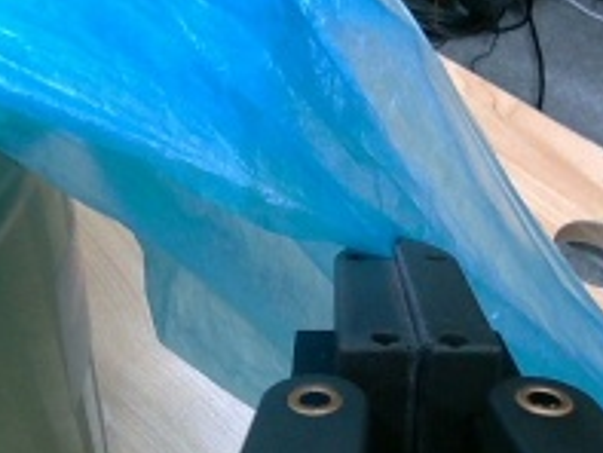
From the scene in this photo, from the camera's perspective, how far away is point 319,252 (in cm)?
12.5

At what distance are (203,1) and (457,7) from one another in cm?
165.8

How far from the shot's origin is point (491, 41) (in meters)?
1.680

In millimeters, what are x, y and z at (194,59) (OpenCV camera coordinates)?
(-19, -29, 119)

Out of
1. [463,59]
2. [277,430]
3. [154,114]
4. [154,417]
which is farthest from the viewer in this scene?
[463,59]

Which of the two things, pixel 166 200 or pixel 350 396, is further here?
pixel 166 200

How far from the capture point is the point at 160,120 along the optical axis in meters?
0.106

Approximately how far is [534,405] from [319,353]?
0.028m

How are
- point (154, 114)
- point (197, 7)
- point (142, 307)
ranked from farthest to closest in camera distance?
1. point (142, 307)
2. point (197, 7)
3. point (154, 114)

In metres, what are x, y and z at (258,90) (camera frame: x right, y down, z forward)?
(-0.008, -0.024, 0.122)

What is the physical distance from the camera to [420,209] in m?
0.130

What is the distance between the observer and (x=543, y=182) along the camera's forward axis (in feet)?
1.306

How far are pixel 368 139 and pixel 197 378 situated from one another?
0.192m

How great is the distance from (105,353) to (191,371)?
40 mm

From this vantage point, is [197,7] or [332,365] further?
[197,7]

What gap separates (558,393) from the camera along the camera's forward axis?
0.070m

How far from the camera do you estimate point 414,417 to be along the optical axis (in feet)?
0.257

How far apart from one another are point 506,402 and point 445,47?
167.4 centimetres

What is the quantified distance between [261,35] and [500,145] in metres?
0.319

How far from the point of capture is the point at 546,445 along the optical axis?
0.061 metres

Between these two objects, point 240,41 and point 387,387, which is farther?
point 240,41

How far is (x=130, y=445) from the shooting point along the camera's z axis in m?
0.269

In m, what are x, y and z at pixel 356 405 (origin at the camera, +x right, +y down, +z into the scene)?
(0.006, 0.019, 0.069)
